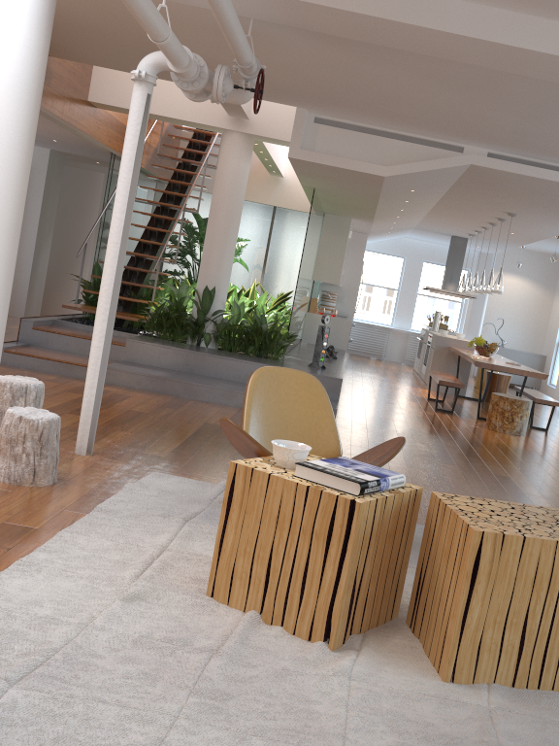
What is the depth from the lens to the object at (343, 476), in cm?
311.0
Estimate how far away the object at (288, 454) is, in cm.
317.9
